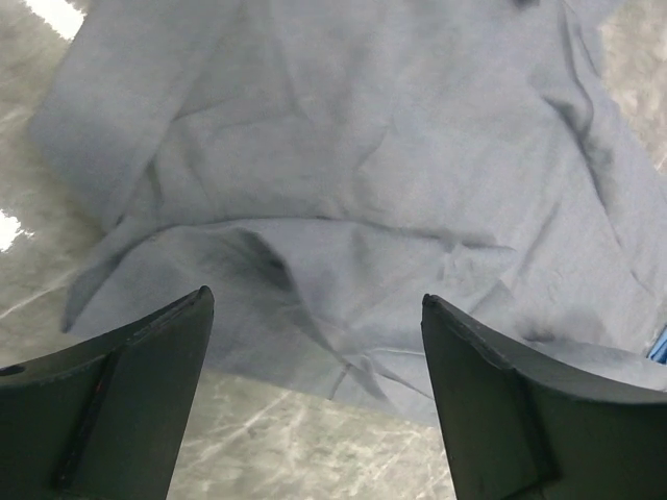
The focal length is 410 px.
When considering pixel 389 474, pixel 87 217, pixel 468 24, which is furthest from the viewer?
pixel 389 474

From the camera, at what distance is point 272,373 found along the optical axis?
249 mm

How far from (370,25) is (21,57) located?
0.147 metres

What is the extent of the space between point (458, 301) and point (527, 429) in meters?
0.252

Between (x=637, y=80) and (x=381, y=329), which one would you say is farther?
(x=637, y=80)

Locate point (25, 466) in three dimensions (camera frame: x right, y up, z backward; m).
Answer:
(-0.048, -0.033, -0.063)

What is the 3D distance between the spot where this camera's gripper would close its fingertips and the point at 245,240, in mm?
67

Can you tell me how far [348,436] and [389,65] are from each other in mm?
252

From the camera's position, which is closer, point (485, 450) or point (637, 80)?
point (485, 450)

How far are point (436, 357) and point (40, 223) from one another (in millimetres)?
165

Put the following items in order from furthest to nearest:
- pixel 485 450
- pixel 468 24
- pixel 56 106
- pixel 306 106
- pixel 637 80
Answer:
pixel 637 80, pixel 468 24, pixel 306 106, pixel 56 106, pixel 485 450

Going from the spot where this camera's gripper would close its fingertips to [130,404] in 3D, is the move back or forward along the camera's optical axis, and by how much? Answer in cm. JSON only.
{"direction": "back", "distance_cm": 5.9}

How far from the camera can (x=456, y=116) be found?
10.25 inches

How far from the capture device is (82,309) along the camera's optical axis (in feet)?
0.567

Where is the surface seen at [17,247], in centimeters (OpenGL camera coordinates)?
(-12.9, 0.2, -16.6)

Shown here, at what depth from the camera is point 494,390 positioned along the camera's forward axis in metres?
0.083

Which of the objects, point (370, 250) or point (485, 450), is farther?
point (370, 250)

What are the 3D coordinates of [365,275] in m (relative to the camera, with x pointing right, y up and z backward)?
(0.020, -0.014, -0.243)

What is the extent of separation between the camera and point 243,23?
0.183 m

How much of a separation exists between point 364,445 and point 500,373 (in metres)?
0.265

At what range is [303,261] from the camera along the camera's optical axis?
21.6 cm

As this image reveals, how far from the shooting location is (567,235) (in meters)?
0.380

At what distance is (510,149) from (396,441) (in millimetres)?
247

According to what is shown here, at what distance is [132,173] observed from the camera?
0.167m

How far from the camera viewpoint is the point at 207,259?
0.196m

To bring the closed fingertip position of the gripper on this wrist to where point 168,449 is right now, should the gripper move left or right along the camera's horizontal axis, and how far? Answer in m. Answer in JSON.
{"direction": "left", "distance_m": 0.039}

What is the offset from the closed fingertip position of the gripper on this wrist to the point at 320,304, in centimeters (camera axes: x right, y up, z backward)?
(-0.1, -1.2, -8.2)
